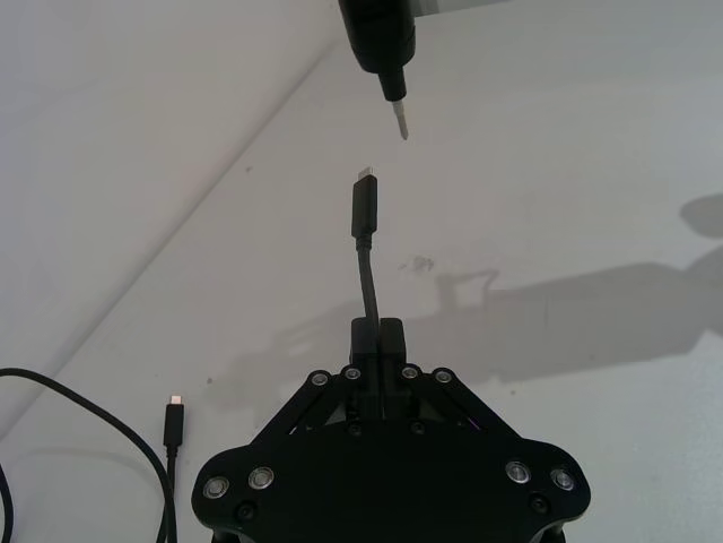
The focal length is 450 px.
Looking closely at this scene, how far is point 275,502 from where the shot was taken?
0.097m

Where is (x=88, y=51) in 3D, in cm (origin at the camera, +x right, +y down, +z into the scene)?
(-24.2, -18.7, 38.8)

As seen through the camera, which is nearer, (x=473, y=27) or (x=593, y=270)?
(x=593, y=270)

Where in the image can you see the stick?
[379, 34]

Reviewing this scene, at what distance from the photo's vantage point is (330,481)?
102 millimetres

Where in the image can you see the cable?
[365,238]

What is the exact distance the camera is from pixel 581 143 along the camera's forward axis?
39.8cm

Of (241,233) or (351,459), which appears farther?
(241,233)

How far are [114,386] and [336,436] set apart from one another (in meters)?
0.275

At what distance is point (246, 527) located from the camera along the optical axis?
92mm

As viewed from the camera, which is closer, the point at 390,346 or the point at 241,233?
the point at 390,346

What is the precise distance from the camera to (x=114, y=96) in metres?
0.413

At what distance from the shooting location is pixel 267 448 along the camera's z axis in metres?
0.111

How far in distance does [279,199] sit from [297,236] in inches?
2.76

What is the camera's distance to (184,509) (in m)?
0.247

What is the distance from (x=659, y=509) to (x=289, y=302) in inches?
10.04

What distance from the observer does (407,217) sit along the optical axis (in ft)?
1.268

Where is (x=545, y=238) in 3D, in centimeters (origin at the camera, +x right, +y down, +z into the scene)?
(13.6, -2.0, 33.2)

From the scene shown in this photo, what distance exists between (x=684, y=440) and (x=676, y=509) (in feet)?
0.114
